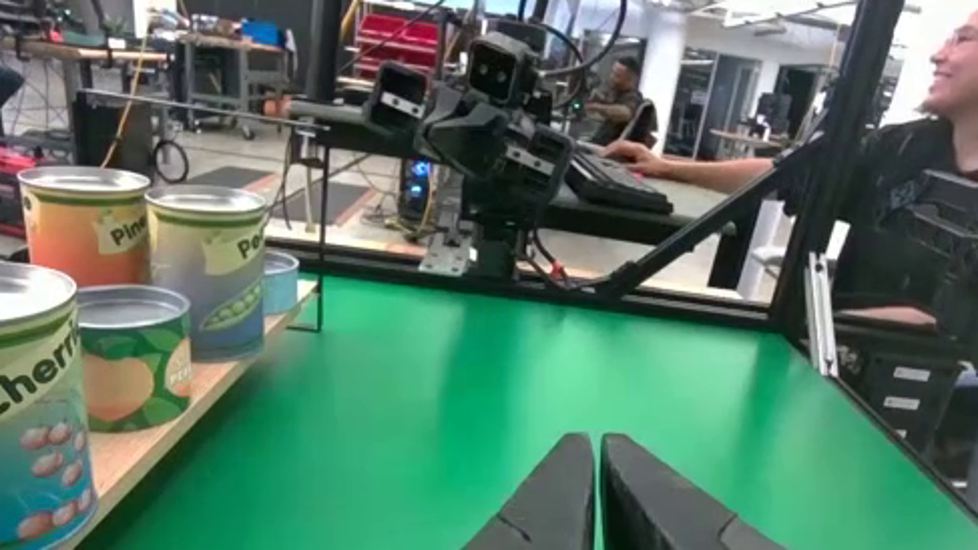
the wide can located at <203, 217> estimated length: 108 millimeters.
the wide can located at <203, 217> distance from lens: 373 millimeters.
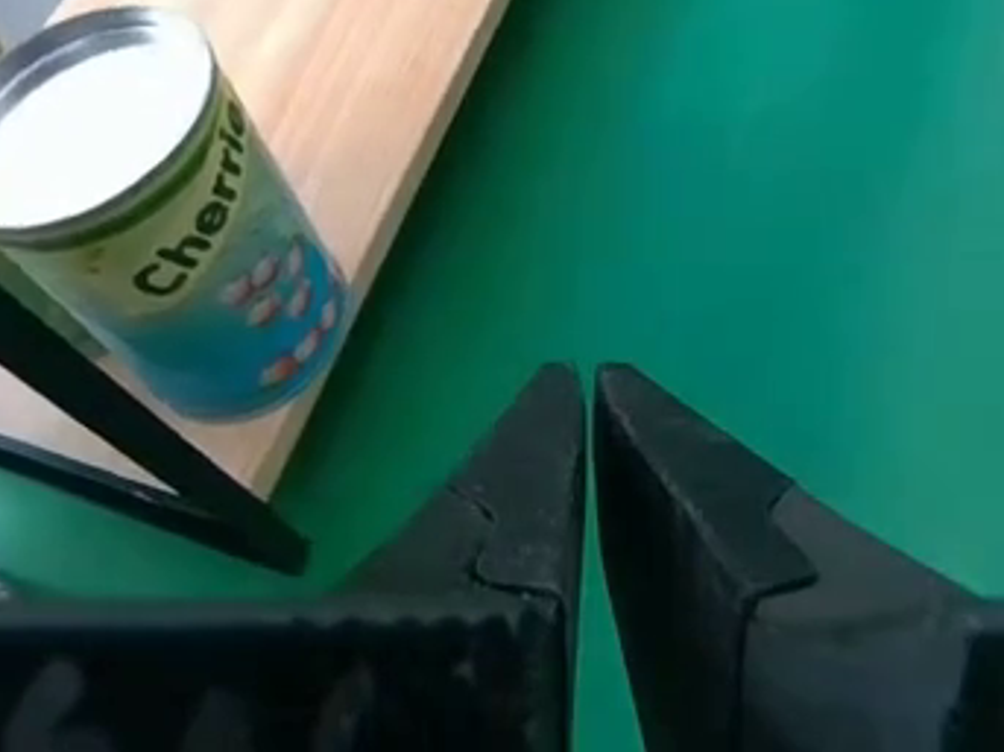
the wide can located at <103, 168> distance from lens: 201 millimeters.
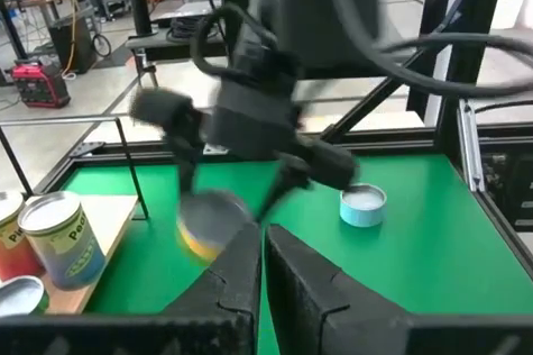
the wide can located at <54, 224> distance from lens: 379 millimeters.
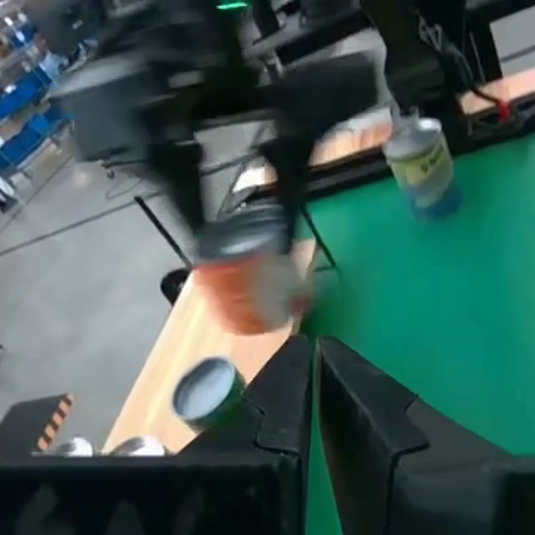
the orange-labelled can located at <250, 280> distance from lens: 280 millimeters.
